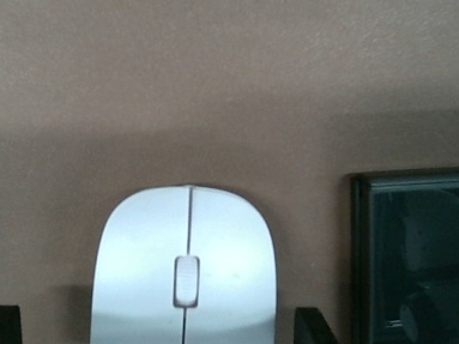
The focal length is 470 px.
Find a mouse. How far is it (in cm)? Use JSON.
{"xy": [185, 311], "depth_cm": 13.5}
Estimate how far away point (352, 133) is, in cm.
15.2
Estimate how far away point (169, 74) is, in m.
0.149
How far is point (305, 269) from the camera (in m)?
0.158
